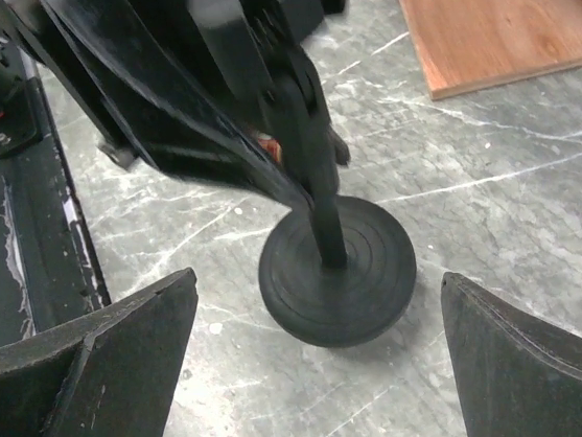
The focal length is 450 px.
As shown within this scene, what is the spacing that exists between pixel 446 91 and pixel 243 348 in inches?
11.30

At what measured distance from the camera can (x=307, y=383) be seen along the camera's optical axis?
32.6cm

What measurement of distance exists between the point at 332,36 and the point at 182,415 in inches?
15.64

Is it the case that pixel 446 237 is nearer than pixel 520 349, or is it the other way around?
pixel 520 349

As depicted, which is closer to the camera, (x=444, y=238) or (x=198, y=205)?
(x=444, y=238)

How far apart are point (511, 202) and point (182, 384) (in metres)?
0.294

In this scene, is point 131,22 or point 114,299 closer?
point 131,22

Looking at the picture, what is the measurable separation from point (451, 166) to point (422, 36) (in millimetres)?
151

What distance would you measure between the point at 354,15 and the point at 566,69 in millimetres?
228

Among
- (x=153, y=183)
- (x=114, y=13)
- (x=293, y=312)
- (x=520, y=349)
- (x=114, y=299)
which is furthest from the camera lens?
(x=153, y=183)

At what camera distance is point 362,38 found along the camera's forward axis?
0.481 meters

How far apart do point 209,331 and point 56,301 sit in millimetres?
154

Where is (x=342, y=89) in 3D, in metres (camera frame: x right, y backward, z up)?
(0.052, -0.453, 0.129)

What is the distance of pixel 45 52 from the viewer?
6.95 inches

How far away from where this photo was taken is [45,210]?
0.480 metres

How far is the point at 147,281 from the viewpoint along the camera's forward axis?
406mm

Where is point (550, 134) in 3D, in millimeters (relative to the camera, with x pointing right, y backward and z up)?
(221, -367, 72)

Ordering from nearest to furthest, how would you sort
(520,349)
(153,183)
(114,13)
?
(520,349) < (114,13) < (153,183)

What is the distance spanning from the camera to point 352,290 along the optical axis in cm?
30.1

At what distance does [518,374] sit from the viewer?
3.26 inches

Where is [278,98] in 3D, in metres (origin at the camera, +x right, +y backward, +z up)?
(-0.004, -0.159, 0.042)

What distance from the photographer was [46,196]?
0.490 meters

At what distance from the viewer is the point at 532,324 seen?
93 mm
